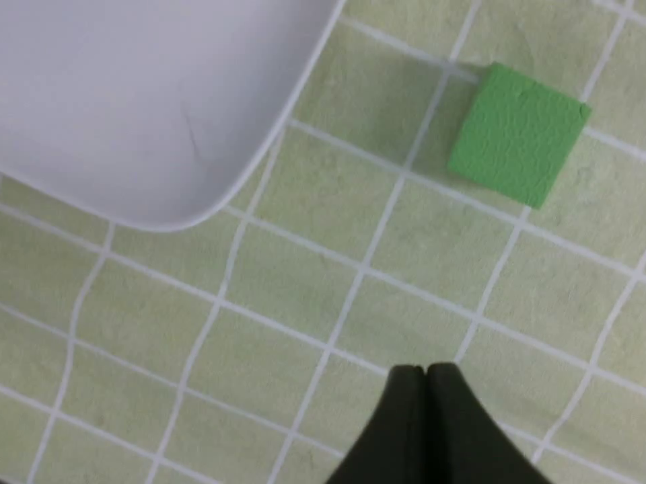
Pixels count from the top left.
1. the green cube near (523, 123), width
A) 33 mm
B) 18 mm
A
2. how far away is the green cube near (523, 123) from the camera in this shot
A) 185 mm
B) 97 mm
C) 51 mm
A
